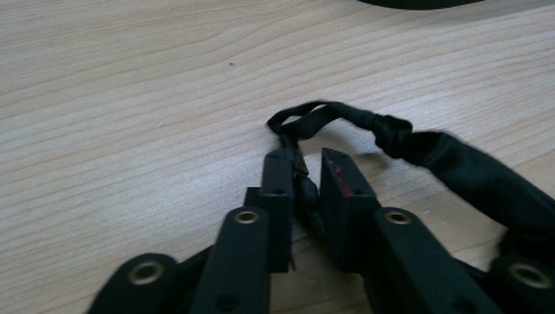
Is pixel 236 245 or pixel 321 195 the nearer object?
pixel 236 245

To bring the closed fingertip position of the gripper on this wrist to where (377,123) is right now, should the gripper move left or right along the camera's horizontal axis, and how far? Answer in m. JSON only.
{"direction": "right", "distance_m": 0.025}

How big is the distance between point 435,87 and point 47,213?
176 millimetres

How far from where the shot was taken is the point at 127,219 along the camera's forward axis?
108 mm

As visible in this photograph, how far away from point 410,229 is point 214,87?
10.8 cm

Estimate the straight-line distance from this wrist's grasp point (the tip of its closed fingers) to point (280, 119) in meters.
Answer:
0.024

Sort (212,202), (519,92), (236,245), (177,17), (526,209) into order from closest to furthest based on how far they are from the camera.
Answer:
(236,245) → (526,209) → (212,202) → (519,92) → (177,17)

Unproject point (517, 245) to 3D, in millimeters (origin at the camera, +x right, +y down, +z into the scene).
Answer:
(74, 27, 87)

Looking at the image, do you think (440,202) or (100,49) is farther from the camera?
(100,49)

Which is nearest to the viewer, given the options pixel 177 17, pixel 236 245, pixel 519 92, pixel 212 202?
pixel 236 245

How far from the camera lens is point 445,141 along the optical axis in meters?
0.088

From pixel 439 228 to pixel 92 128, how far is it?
0.144m

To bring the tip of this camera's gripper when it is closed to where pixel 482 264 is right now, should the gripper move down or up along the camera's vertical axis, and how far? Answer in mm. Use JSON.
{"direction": "down", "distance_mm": 26}

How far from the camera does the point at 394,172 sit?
0.113m

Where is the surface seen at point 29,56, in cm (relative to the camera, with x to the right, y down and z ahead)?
(-12.9, -5.2, 14.7)

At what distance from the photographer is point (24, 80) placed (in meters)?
0.140

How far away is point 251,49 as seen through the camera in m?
0.149

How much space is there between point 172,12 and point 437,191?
165 millimetres

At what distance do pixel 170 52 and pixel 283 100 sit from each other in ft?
0.218

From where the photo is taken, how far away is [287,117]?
11.3 cm

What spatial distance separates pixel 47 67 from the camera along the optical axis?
0.472ft

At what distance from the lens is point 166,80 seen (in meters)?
0.139

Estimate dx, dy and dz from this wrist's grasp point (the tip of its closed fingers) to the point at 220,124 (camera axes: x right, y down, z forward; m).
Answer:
(-0.035, -0.022, 0.014)

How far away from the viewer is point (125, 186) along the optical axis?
4.49 inches

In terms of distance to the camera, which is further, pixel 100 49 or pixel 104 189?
pixel 100 49

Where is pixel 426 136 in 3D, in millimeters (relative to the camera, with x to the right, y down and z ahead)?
(48, -7, 92)

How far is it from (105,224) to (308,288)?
0.079 meters
